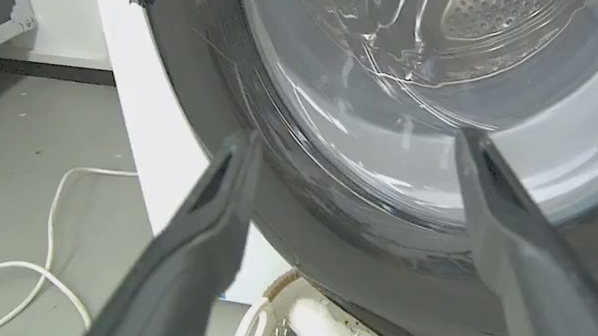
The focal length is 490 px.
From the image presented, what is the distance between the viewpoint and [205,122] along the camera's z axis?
1.481ft

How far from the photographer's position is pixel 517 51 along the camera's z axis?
410mm

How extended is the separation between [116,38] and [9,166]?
0.657 metres

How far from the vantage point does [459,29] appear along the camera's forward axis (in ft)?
1.390

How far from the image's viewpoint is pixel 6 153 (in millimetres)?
1044

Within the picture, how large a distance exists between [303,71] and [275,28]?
46 millimetres

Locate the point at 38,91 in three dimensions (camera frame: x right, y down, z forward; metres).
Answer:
(-0.614, -0.183, 1.246)

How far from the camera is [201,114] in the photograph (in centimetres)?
45.1

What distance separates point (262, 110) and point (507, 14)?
0.233 meters

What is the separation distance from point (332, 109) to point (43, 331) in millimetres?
511

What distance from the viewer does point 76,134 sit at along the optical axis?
1081 mm

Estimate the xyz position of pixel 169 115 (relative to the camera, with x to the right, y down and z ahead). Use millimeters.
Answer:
(-129, -53, 517)

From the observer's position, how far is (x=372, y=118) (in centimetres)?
46.5

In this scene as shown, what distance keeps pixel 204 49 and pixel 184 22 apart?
0.087 ft

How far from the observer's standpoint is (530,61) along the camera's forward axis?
40.7cm

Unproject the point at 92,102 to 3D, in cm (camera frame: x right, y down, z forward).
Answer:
(-46.7, -15.1, 118.9)

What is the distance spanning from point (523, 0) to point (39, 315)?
28.34 inches

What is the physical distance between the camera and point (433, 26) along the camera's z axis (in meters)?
0.431
